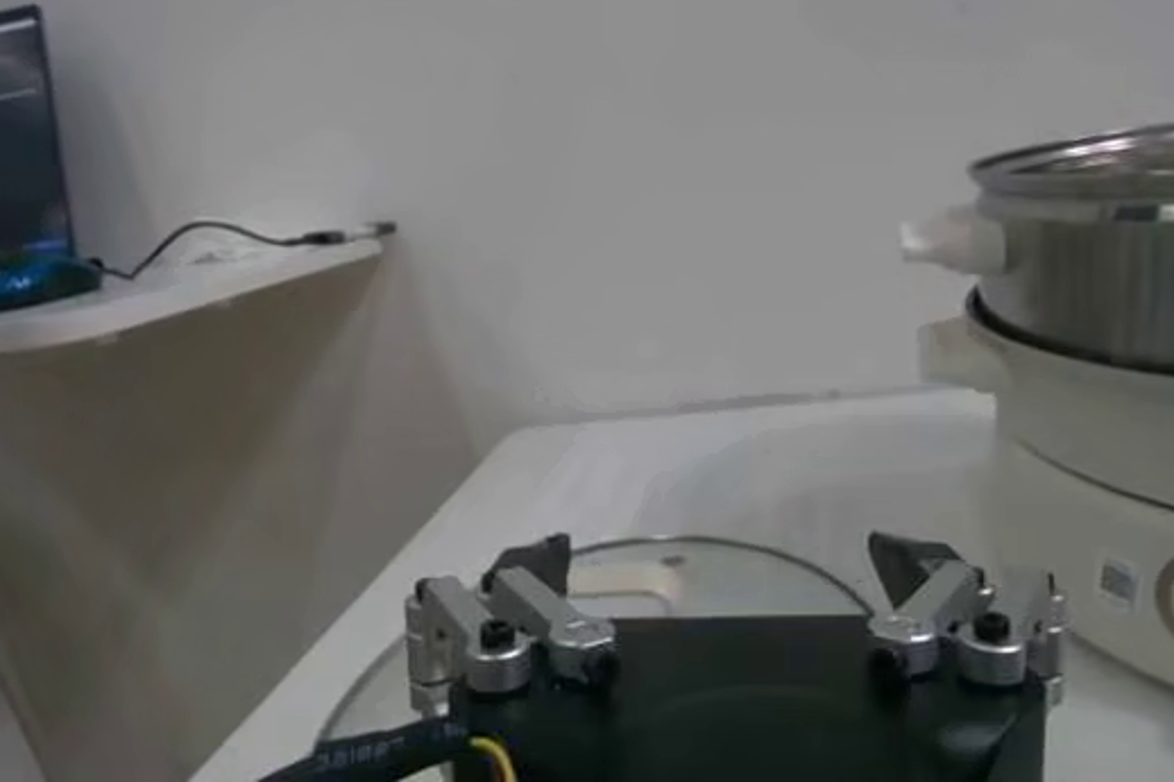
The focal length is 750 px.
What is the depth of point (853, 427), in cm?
63.1
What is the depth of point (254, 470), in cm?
80.7
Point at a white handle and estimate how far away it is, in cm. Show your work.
Location: (959, 241)
Edge pixels: (900, 240), (1005, 240)
Size in pixels = 1005 − 900 = 105 px
Physical size ≈ 4.7 cm
Distance = focal length × physical size / size in pixels = 750 × 4.7 / 105 = 33.6 cm
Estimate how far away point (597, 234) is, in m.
0.686
